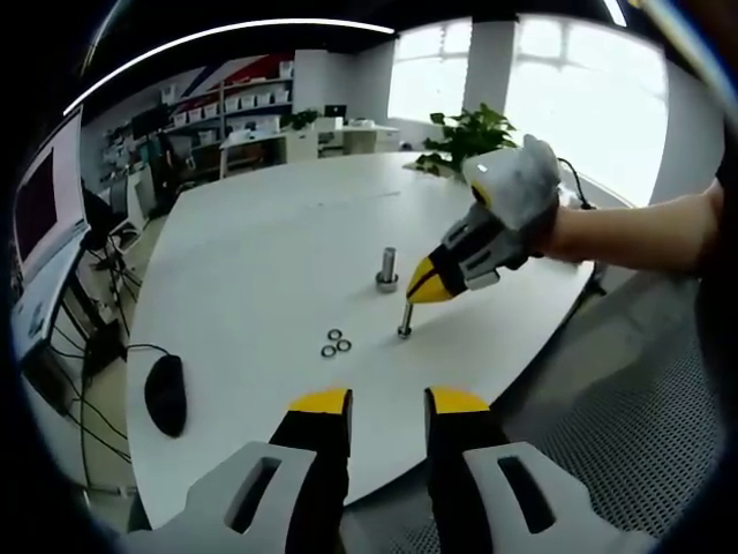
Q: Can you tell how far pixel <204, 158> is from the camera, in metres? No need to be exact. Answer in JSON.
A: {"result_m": 3.52}
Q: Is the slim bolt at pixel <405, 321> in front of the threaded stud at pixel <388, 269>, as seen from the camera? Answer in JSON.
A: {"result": true}
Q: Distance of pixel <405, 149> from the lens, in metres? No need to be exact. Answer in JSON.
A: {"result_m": 3.47}
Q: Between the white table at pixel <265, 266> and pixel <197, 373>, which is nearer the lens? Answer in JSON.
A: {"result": "pixel <197, 373>"}
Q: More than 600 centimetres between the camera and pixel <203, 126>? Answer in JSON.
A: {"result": false}
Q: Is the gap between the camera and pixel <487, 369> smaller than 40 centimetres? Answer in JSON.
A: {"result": true}
